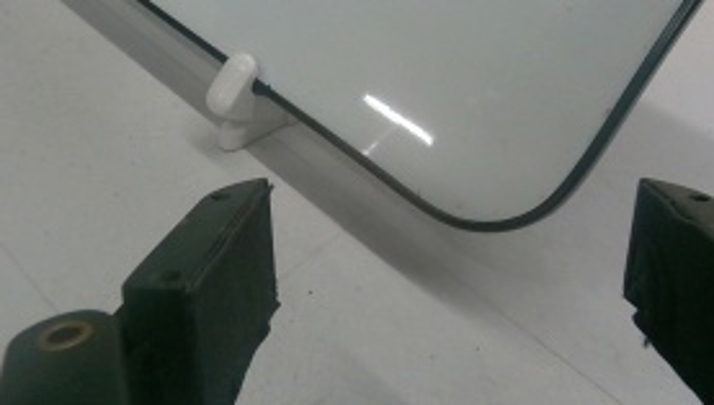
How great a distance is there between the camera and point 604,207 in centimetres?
20.6

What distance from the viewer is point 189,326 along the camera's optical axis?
0.230 ft

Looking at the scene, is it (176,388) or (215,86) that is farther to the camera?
(215,86)

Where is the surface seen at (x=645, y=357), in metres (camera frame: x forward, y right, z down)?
(0.166, 0.089, 0.048)

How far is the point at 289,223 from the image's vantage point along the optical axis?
0.625 ft

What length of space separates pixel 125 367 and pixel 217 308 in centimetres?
1.5

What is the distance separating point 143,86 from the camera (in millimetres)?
231

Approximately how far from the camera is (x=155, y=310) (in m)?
0.070

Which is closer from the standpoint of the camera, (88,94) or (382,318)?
(382,318)

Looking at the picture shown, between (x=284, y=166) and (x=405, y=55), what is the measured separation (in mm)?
65

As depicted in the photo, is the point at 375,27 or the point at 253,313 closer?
the point at 253,313

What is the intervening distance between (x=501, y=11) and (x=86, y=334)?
0.433ft

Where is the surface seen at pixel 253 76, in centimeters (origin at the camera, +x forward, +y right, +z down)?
(19.1, -3.4, -4.3)

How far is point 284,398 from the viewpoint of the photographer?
0.498 feet

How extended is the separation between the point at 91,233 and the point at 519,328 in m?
0.137

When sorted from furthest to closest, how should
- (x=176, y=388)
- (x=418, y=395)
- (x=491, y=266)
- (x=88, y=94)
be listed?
(x=88, y=94) > (x=491, y=266) > (x=418, y=395) > (x=176, y=388)

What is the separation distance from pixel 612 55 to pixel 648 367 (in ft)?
0.309

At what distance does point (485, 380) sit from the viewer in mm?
159

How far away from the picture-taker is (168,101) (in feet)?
0.741

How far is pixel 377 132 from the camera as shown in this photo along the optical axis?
17.2 centimetres

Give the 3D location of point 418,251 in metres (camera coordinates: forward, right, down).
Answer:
(0.187, 0.021, 0.016)

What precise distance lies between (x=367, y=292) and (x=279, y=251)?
0.032 metres

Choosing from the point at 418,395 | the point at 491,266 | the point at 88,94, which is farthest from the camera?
the point at 88,94
